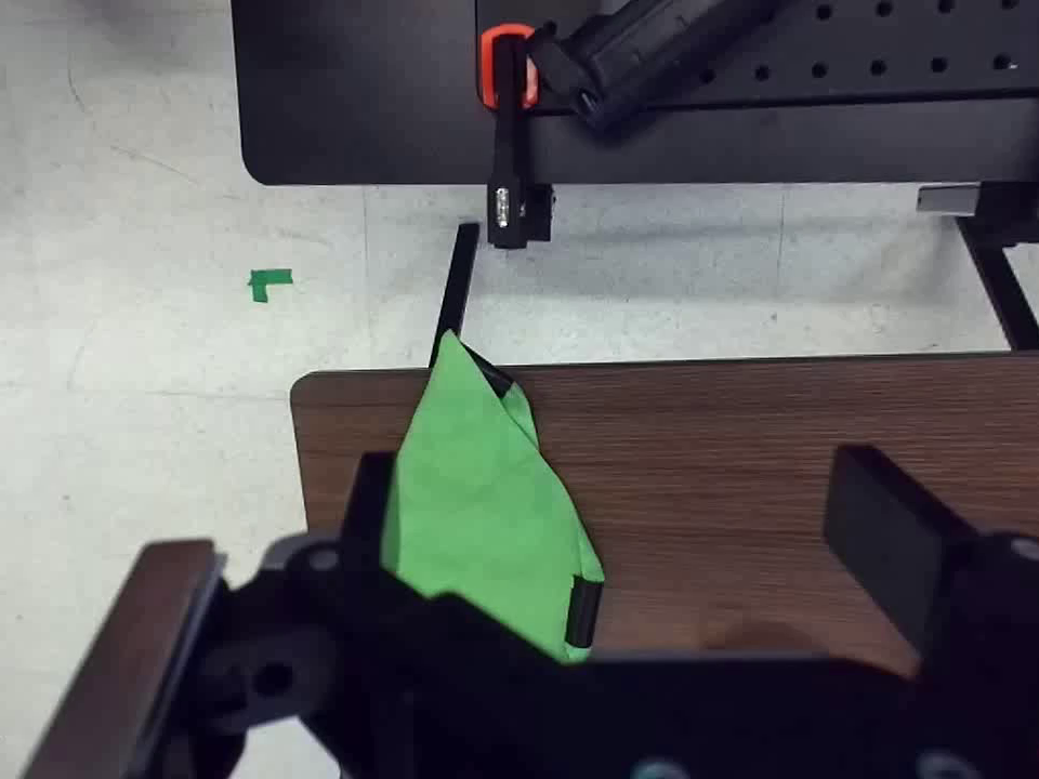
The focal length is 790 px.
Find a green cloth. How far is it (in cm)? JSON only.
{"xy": [485, 539], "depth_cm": 53.8}
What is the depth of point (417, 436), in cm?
52.1
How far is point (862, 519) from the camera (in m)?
0.150
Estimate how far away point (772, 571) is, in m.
0.507
